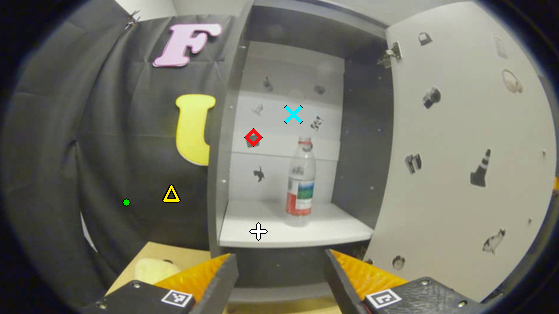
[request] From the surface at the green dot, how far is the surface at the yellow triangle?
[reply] I'd say 10.1 inches.
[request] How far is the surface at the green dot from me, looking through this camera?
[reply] It's 24.3 inches away.
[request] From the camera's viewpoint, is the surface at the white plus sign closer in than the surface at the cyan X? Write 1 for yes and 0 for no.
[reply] 1
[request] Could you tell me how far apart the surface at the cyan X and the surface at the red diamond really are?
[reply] Somewhere around 6.4 inches.
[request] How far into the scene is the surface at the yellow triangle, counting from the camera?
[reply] Estimated at 26.7 inches.
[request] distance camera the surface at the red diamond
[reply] Estimated at 23.9 inches.
